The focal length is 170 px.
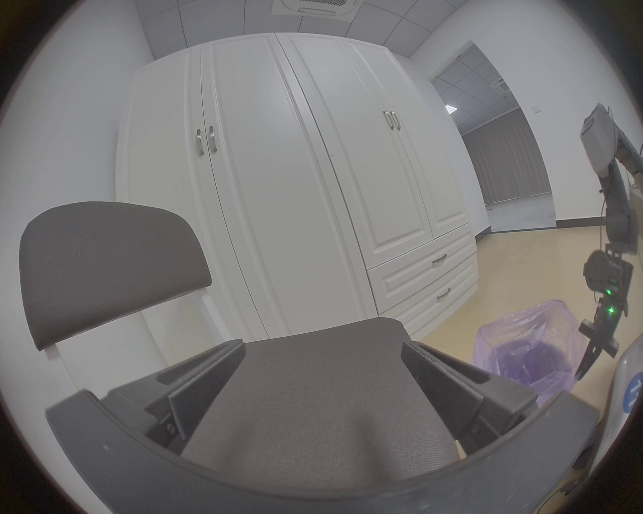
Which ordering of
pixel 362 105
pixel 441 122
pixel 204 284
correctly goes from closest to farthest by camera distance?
pixel 204 284
pixel 362 105
pixel 441 122

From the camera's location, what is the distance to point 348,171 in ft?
1.96

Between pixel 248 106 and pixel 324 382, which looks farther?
pixel 248 106

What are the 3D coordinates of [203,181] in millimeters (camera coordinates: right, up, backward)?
(-377, 243, -462)

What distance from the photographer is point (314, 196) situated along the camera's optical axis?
565mm

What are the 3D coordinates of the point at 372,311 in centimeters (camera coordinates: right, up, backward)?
(19.5, -20.7, -63.4)

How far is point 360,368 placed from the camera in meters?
0.19

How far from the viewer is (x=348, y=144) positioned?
0.60 meters

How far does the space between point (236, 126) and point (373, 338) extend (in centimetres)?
73.5

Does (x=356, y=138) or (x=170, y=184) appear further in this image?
(x=356, y=138)

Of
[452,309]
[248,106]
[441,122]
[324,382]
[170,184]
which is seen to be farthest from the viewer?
[441,122]

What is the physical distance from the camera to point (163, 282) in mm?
244

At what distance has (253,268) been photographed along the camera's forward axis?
1.694 feet

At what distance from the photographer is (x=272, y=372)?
22.4 cm

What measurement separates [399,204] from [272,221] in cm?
50.5

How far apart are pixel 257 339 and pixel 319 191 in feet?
1.77

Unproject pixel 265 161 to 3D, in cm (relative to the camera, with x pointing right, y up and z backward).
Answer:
(-18.7, 32.0, -51.5)

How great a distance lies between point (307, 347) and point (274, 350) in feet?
0.22

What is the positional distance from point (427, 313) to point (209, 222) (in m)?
0.96

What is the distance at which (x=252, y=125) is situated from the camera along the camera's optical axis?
49.5 cm

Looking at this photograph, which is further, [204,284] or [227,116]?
[227,116]

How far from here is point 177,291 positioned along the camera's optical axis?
0.27 metres

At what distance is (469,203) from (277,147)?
2.16 metres
